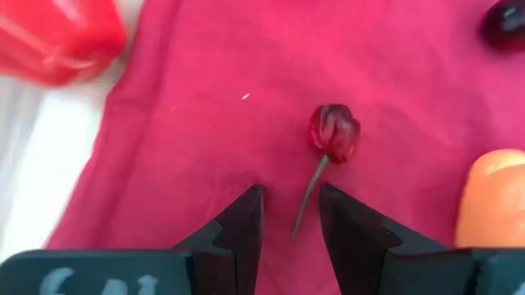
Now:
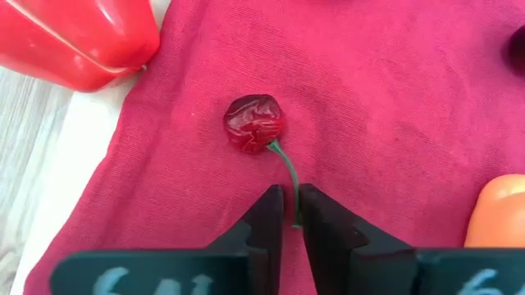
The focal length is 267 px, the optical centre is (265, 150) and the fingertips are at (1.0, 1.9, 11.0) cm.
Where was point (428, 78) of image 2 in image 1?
[408, 58]
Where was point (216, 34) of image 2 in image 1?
[191, 32]
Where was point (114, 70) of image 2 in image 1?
[79, 66]
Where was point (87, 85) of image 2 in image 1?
[53, 81]
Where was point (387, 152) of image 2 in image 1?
[373, 135]
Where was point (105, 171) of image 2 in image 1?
[93, 171]
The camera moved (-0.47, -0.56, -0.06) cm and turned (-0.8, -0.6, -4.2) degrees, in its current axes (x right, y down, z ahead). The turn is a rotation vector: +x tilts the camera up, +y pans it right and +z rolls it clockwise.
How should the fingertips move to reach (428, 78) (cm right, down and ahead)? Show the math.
Same point in image 1: (408, 58)
Lens distortion: small
With the camera's turn undone = (408, 58) rotated by (0.8, 0.6, 4.2) degrees = (419, 64)
Disparity in y = 64 - 78 = -14 px
Pixels from centre = 64 - 150 = -86 px
Depth = (focal length · move down - pixels from centre · move ahead) / disparity = (267 · (-0.56) - (-86) · (-0.06)) / (-14) = (-149.52 - 5.16) / (-14) = -154.68 / (-14) = 11.0 cm
Right of the camera = (x - centre x) · depth / focal length = (428 - 265) · 11.0 / 267 = 6.7 cm
Down from the camera = (y - centre y) · depth / focal length = (78 - 150) · 11.0 / 267 = -3.0 cm
Offset = (right, down, depth) - fingertips = (6.7, -3.0, 11.0) - (1.0, 1.9, 11.0) = (5.7, -4.9, 0.0) cm
Between the fingers? no
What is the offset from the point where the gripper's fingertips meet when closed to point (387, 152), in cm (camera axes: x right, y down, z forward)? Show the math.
Same point in image 1: (373, 135)
Lens distortion: small
With the camera's turn undone = (373, 135) rotated by (0.8, 0.6, 4.2) degrees = (377, 139)
Disparity in y = 139 - 152 = -13 px
Pixels from centre = 139 - 150 = -11 px
Depth = (focal length · move down - pixels from centre · move ahead) / disparity = (267 · (-0.56) - (-11) · (-0.06)) / (-13) = (-149.52 - 0.66) / (-13) = -150.18 / (-13) = 11.6 cm
Right of the camera = (x - centre x) · depth / focal length = (387 - 265) · 11.6 / 267 = 5.3 cm
Down from the camera = (y - centre y) · depth / focal length = (152 - 150) · 11.6 / 267 = 0.1 cm
Offset = (right, down, depth) - fingertips = (5.3, 0.1, 11.6) - (1.0, 1.9, 11.0) = (4.3, -1.8, 0.6) cm
Between the fingers? maybe
